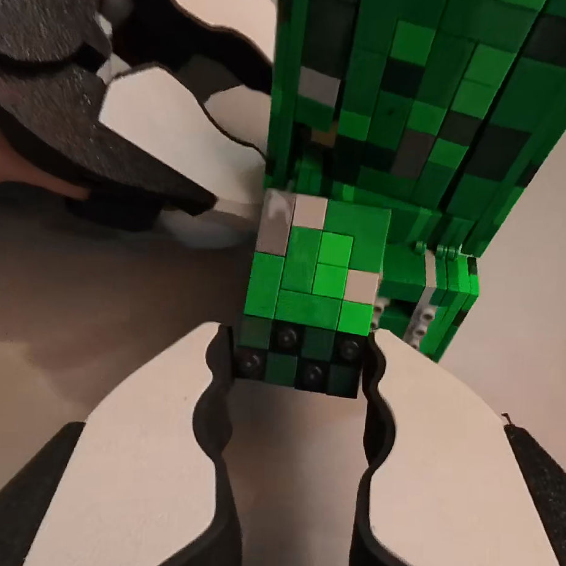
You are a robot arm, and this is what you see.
From the lens, the cube-shaped leg block at pixel (314, 284) is about 123 mm away.
Looking through the camera, the grey table at pixel (27, 322) is about 192 mm away.
From the camera's viewpoint, the closer of pixel (351, 190) and pixel (511, 329) is pixel (351, 190).
